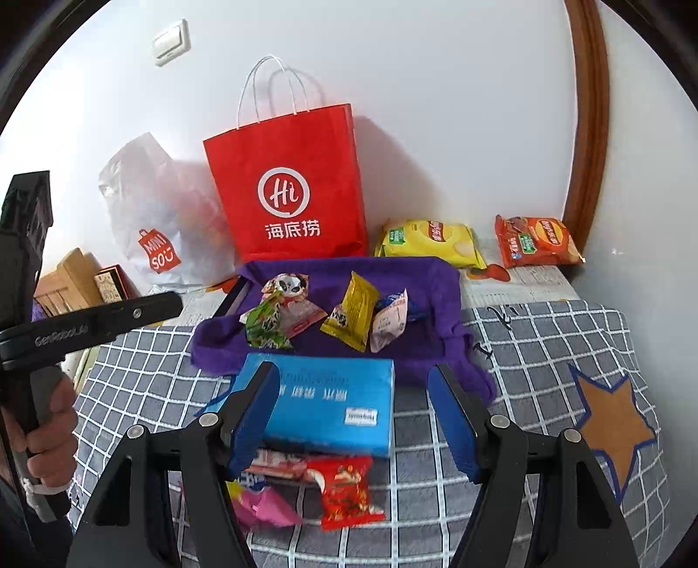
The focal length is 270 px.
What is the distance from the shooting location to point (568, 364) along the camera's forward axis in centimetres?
25.7

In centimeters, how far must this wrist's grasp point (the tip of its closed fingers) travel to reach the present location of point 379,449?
10.9

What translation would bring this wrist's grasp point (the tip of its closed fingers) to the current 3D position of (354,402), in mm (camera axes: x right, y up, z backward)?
(-1, -51, -86)

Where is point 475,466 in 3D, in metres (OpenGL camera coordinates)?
(0.034, -0.047, -0.059)

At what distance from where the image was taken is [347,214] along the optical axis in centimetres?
39.4

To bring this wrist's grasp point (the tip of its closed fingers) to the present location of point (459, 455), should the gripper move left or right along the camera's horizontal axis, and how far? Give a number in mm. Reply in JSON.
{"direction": "right", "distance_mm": 32}

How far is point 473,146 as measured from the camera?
15.78 inches

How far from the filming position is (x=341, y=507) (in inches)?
6.86

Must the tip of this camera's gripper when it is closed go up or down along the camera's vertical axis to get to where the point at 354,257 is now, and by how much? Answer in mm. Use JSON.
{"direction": "up", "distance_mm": 101}

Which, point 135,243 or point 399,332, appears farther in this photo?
point 135,243

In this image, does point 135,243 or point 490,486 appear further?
point 135,243

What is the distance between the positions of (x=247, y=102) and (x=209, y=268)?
321mm

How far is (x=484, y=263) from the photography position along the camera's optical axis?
421mm

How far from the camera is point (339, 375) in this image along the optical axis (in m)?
0.24

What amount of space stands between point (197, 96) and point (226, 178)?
0.713ft

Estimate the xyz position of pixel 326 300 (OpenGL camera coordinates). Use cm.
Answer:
(-4.3, -0.5, -40.8)

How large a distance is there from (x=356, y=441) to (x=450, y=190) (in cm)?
45.6

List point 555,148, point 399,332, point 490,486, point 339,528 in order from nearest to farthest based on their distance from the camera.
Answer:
1. point 490,486
2. point 339,528
3. point 399,332
4. point 555,148

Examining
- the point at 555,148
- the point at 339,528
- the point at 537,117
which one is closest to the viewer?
the point at 339,528

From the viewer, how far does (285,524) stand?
0.476 feet

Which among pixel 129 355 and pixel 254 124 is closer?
pixel 254 124

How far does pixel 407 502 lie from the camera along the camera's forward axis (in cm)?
18.6

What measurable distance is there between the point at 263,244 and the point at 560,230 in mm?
580

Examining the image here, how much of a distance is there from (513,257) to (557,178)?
0.23 meters

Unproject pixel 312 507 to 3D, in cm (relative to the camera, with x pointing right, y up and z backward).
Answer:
(-3.8, -19.1, -18.8)

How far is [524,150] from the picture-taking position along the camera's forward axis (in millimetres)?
387

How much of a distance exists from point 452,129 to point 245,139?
0.34 m
